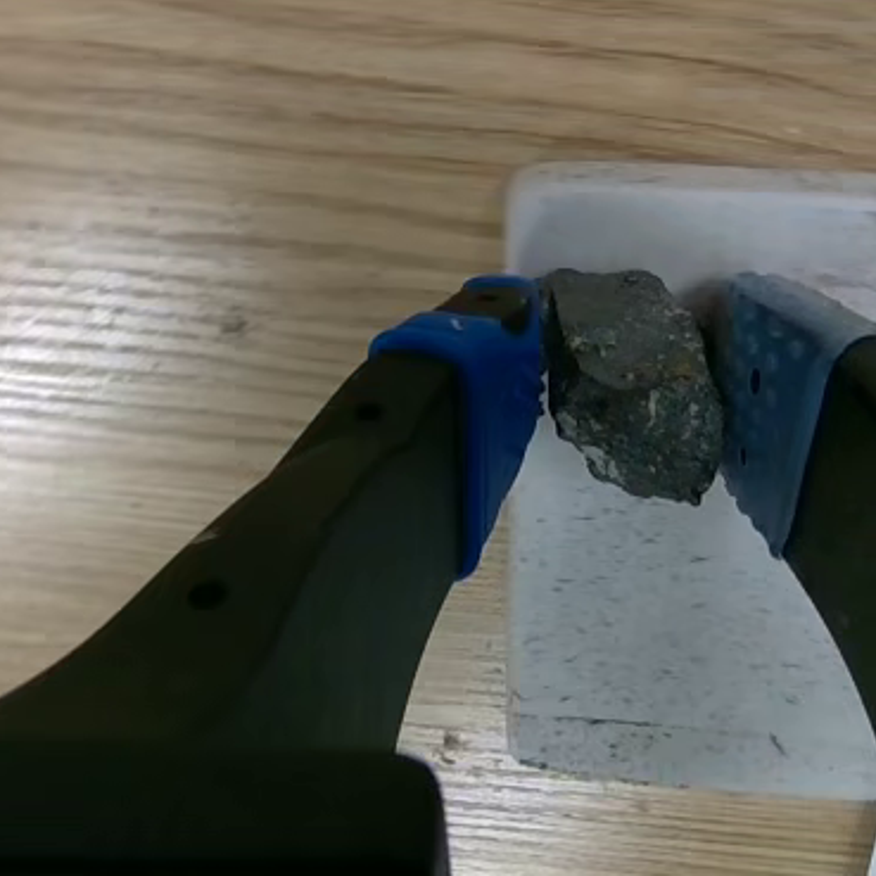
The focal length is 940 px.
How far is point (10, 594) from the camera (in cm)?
16.7
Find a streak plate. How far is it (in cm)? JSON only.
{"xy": [730, 651], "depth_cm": 13.7}
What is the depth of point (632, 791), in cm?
17.1
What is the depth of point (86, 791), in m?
0.05
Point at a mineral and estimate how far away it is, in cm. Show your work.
Position in the image: (630, 371)
Edges: (625, 271), (642, 496)
Size in the image = √((642 − 625)² + (496 − 271)²) = 226 px
True size ≈ 3.1 cm
Depth = focal length × true size / size in the image = 940 × 3.1 / 226 = 12.9 cm
